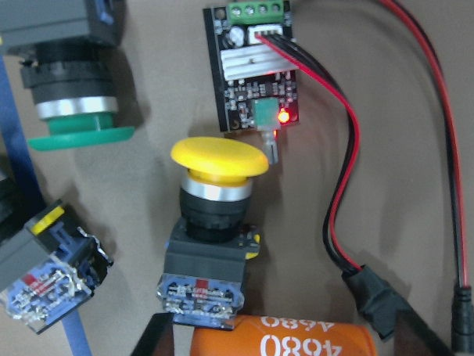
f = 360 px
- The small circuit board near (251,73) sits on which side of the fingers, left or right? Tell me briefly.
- Measured against the claw, the small circuit board near (251,73) lies left.
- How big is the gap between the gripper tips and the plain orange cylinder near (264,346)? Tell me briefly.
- From the end effector fingertips to the plain orange cylinder near (264,346) it is 1.3 cm.
